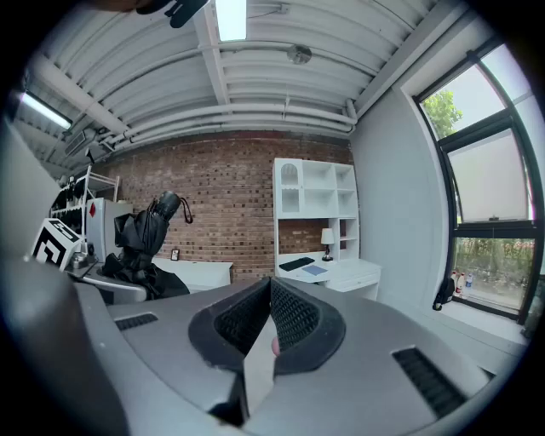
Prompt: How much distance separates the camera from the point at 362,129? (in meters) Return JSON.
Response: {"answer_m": 1.454}

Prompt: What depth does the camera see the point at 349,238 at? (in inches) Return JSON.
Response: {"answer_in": 55.1}

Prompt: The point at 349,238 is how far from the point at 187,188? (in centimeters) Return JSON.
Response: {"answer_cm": 212.8}

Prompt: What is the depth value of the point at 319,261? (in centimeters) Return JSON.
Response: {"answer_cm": 142.5}

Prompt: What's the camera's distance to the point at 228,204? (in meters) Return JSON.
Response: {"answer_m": 1.543}

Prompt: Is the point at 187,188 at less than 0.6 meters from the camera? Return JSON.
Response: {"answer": false}

